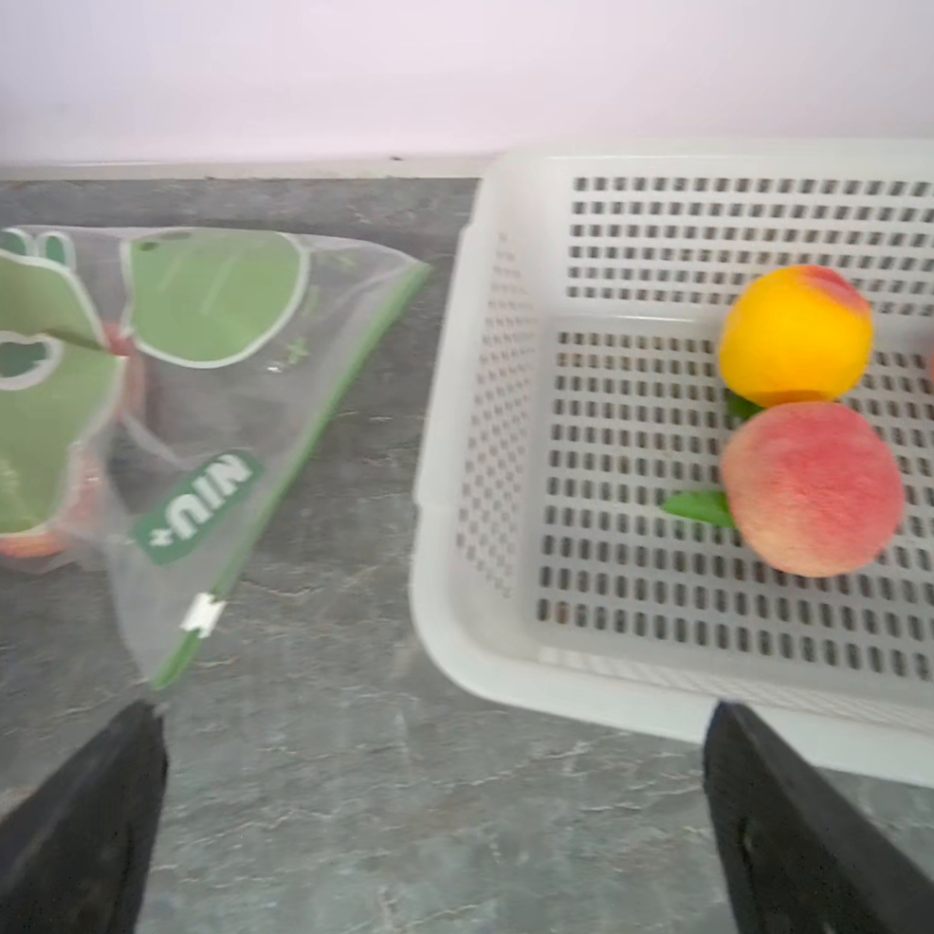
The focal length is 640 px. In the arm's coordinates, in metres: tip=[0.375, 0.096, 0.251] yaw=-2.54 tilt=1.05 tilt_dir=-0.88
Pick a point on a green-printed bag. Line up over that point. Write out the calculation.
Green-printed bag: pixel (25, 403)
Going straight down, the gripper lands at: (504, 807)
Gap right in the image ≈ -0.241 m
Gap up in the image ≈ 0.165 m
Image right, in the arm's axes = (cos(yaw), sin(yaw)) = (cos(-2.54), sin(-2.54)) = (-0.824, -0.566)
Image up, in the arm's axes = (-sin(yaw), cos(yaw)) = (0.566, -0.824)
Move = gap right · image right + gap up · image up = -0.241 · (-0.824, -0.566) + 0.165 · (0.566, -0.824) = (0.292, 0.000) m
Target = tip + move = (0.375, 0.096) + (0.292, 0.000) = (0.667, 0.096) m
Distance to move = √(0.292² + 0.000²) = 0.292 m
Already lined up (within 0.02 m)? 0.292 ≥ 0.02, so no
